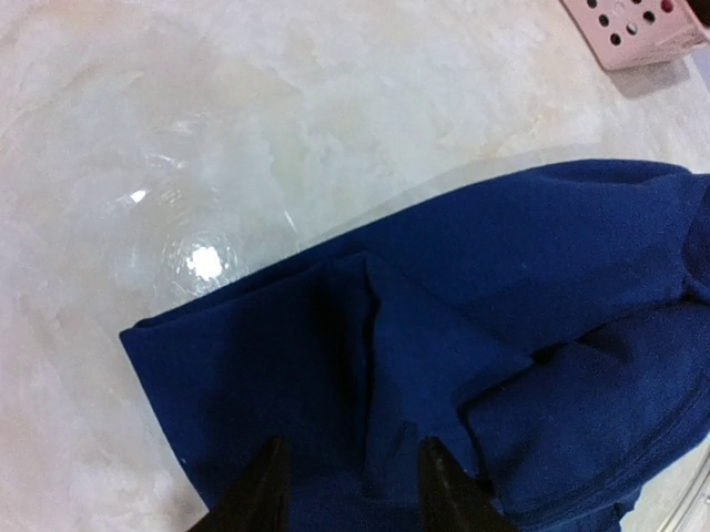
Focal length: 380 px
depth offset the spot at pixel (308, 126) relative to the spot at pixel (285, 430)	27 mm
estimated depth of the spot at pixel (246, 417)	107 mm
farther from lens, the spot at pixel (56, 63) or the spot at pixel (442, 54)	the spot at pixel (442, 54)
